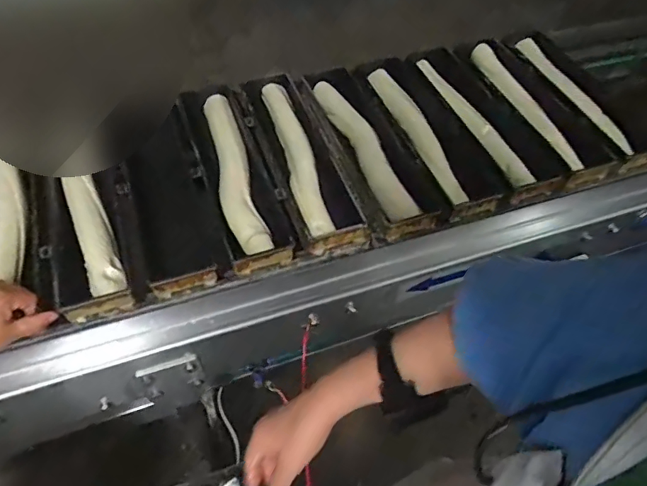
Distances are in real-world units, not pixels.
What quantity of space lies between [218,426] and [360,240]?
70.9cm

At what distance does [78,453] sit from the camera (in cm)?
121.0

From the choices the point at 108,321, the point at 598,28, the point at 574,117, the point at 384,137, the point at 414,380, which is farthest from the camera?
the point at 598,28

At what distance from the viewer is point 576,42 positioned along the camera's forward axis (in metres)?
1.177

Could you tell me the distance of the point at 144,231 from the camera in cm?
73.2

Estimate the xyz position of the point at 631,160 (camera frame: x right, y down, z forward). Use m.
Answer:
(0.537, -0.144, 0.863)

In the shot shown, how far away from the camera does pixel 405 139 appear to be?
0.884m

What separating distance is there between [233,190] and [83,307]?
10.87 inches

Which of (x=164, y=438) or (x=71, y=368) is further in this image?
(x=164, y=438)

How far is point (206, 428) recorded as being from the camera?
115.8cm

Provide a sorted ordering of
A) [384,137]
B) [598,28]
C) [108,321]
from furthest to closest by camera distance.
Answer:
[598,28] > [384,137] > [108,321]

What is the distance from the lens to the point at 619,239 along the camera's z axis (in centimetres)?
89.0

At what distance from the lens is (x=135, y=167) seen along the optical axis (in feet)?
2.450

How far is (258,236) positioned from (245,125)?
0.777ft

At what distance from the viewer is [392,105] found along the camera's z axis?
97.0 centimetres

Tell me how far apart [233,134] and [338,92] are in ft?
0.762

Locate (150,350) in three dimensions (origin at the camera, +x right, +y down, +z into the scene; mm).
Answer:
(-243, 150, 695)

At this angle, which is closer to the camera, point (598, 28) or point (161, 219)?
point (161, 219)

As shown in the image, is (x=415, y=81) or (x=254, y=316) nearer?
(x=254, y=316)

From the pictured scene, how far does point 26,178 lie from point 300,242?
44.7cm

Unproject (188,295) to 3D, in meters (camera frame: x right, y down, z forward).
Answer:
(-0.187, 0.072, 0.688)

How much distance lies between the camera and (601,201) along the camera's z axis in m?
0.849

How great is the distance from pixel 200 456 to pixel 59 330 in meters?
0.635
